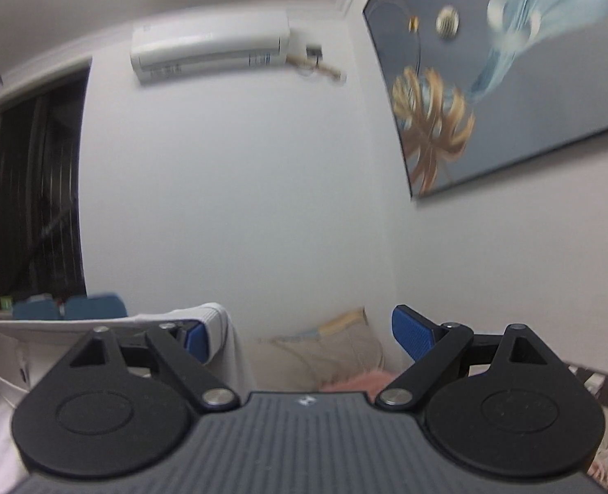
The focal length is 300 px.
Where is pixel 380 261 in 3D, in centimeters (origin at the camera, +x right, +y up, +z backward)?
(34.7, -6.7, -135.5)

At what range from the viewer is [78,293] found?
1168mm

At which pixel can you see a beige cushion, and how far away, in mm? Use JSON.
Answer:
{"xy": [328, 348], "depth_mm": 1190}

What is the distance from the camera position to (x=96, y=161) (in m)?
1.160

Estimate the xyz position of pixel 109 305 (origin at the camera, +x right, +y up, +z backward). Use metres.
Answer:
(-0.877, -0.267, -1.158)

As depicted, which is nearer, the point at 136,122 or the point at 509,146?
the point at 509,146

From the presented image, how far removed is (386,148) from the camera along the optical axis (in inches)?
51.38

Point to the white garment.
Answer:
(218, 331)

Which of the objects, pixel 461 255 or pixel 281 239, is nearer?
pixel 461 255

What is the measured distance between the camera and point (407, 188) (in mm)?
1212

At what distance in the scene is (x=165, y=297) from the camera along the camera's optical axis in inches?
47.63

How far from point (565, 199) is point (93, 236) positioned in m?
1.686

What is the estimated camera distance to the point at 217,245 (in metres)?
1.249

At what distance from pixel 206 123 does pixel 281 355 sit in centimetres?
104.8

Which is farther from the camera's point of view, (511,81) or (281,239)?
(281,239)

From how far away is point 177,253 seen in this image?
1.220m

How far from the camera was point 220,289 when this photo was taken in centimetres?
124.9

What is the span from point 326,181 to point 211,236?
0.553m

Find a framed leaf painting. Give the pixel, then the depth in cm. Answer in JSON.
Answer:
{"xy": [488, 86], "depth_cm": 62.4}

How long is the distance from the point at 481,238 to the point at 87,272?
5.176 feet
